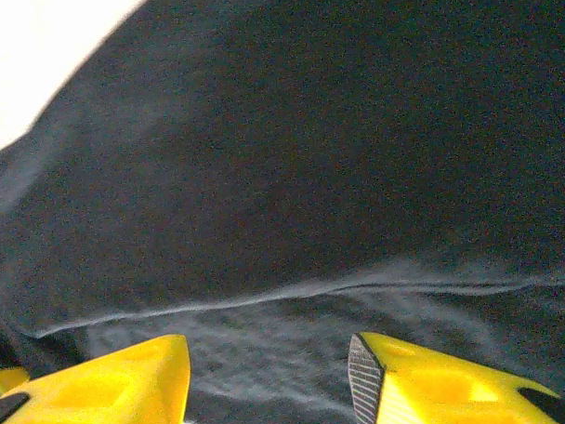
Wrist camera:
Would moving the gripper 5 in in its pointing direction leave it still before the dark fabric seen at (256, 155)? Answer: no
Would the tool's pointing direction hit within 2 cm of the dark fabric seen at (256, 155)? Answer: no
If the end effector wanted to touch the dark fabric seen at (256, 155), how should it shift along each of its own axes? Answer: 0.2 in to the left, 1.3 in up, 2.4 in forward
